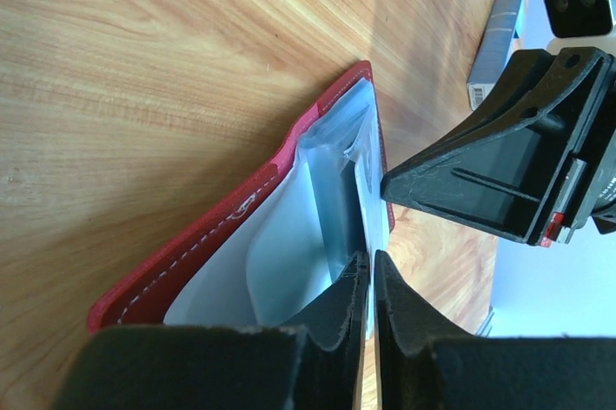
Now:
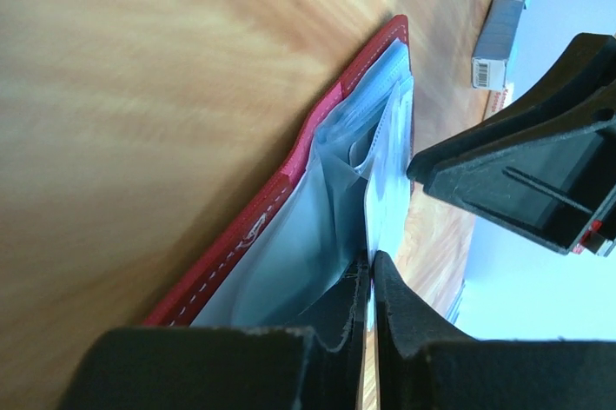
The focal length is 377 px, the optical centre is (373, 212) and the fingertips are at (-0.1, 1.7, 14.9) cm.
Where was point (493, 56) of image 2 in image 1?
[486, 81]
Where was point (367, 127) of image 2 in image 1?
[346, 142]
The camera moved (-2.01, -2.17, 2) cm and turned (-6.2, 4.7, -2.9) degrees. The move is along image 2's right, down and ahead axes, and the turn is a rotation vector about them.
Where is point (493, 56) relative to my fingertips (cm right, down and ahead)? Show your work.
Match in image 1: (486, 81)
Lens distortion: small
Without the rotation = (486, 81) rotated by (6.2, -4.7, 2.9) degrees = (465, 42)
Parallax in x = 465 - 493 = -28 px
Pixels from centre = 465 - 373 = 92 px
Depth = (focal length * move right - pixels from centre * move ahead) / parallax = (377 * (-2.01) - 92 * 2) / (-28) = (-757.77 - 184) / (-28) = -941.77 / (-28) = 33.6 cm
Right of the camera = (x - centre x) * depth / focal length = (493 - 373) * 33.6 / 377 = 10.7 cm
Down from the camera = (y - centre y) * depth / focal length = (56 - 212) * 33.6 / 377 = -13.9 cm
Offset = (right, down, depth) - fingertips = (10.7, -13.9, 33.6) - (-0.1, 1.7, 14.9) = (10.8, -15.6, 18.7) cm
Between the fingers? no
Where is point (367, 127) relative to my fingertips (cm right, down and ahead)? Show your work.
Match in image 1: (346, 142)
Lens distortion: small
Without the rotation = (346, 142) rotated by (6.2, -4.7, 2.9) degrees = (318, 96)
Parallax in x = 318 - 367 = -49 px
Pixels from centre = 318 - 373 = -55 px
Depth = (focal length * move right - pixels from centre * move ahead) / parallax = (377 * (-2.01) - (-55) * 2) / (-49) = (-757.77 - (-110)) / (-49) = -647.77 / (-49) = 13.2 cm
Right of the camera = (x - centre x) * depth / focal length = (367 - 373) * 13.2 / 377 = -0.2 cm
Down from the camera = (y - centre y) * depth / focal length = (127 - 212) * 13.2 / 377 = -3.0 cm
Offset = (right, down, depth) - fingertips = (-0.2, -3.0, 13.2) - (-0.1, 1.7, 14.9) = (-0.1, -4.7, -1.7) cm
Between the fingers? no
